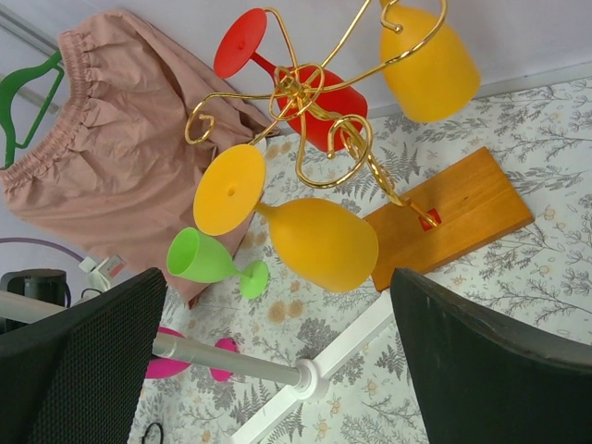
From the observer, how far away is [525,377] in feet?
0.232

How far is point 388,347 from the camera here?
21.32 inches

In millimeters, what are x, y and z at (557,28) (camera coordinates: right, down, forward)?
(318, -236, 499)

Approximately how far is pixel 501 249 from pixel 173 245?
19.21 inches

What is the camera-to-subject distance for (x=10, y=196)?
66.6 centimetres

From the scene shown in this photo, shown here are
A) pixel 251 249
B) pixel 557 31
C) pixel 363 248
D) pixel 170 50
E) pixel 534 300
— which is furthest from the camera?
pixel 251 249

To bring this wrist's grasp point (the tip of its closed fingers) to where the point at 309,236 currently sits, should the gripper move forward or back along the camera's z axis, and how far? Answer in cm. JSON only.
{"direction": "forward", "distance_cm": 19.9}

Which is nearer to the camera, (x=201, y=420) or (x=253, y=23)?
(x=253, y=23)

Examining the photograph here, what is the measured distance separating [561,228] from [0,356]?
1.756 feet

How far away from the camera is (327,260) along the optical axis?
35.9 centimetres

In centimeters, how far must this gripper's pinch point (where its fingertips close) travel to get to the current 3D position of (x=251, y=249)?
65.2

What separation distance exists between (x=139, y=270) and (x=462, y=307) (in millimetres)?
821

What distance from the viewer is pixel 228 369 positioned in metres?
0.476

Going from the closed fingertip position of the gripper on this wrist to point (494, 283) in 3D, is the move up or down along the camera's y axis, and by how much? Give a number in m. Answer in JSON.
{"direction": "down", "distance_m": 0.054}

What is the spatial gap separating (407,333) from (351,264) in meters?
0.239

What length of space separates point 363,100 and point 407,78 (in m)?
0.105

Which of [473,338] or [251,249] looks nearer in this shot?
[473,338]

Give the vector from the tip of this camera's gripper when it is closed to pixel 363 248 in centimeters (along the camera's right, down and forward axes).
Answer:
(6.9, 0.5, 23.0)

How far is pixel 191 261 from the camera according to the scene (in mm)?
614

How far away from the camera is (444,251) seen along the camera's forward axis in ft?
1.711

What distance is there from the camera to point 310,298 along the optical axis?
65.6 centimetres

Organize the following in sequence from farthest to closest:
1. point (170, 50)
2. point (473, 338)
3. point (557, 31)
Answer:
point (170, 50) > point (557, 31) > point (473, 338)

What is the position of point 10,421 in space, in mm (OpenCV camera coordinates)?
(-48, 33, 64)

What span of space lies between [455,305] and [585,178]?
0.473 m

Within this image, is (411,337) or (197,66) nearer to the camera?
(411,337)

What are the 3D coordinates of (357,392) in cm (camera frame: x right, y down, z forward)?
(8.3, 23.2, 54.3)

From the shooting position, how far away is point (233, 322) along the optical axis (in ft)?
2.447
